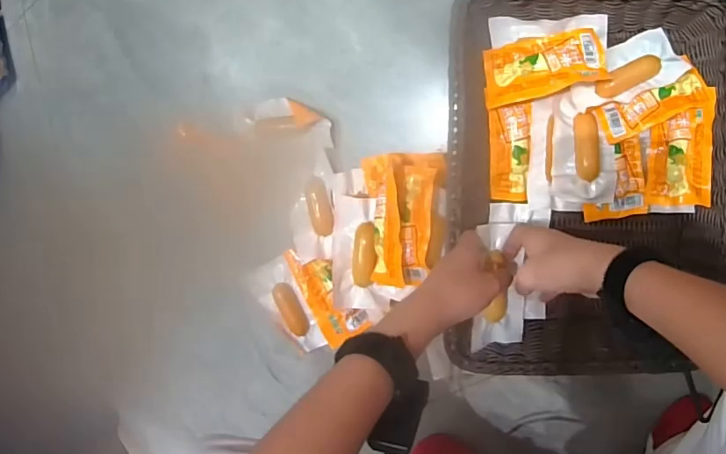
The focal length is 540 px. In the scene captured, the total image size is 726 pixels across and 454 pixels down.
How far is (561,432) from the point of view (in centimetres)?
59.9

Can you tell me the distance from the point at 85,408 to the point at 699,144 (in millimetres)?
936

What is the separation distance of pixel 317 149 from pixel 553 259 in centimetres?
30.5

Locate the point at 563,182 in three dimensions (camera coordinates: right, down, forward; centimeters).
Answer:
(20.0, -4.3, 51.5)

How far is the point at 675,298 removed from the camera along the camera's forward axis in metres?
0.300

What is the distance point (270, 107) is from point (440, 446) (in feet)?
1.513

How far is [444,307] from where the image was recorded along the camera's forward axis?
0.407 m

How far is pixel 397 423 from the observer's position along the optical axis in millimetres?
384

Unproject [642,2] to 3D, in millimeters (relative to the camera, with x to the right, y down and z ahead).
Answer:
(270, -216, 445)

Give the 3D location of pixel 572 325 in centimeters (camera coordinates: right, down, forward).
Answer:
(22.0, 11.0, 54.4)

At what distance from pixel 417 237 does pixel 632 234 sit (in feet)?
0.773

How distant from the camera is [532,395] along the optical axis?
59.2cm

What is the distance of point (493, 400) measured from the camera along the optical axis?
0.606 metres

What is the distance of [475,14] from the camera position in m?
0.494

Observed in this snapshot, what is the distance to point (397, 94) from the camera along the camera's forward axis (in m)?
0.589

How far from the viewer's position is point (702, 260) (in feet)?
1.560

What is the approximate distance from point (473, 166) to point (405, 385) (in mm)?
242
